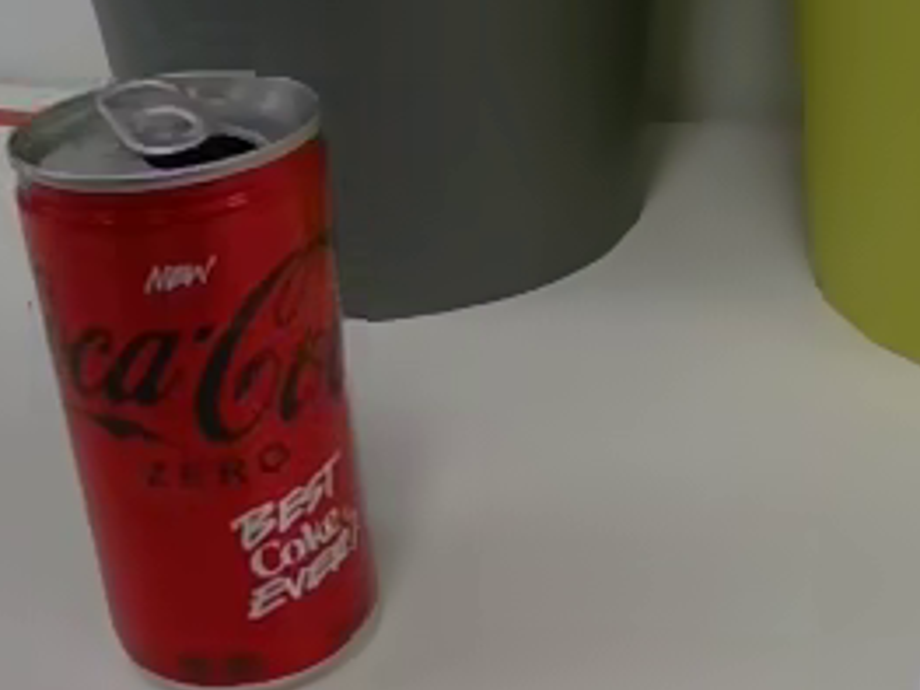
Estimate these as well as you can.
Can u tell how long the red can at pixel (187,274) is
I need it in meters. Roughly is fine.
About 0.11 m
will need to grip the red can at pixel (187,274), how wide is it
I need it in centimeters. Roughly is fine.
About 5 cm
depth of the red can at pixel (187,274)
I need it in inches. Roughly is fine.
About 8 in
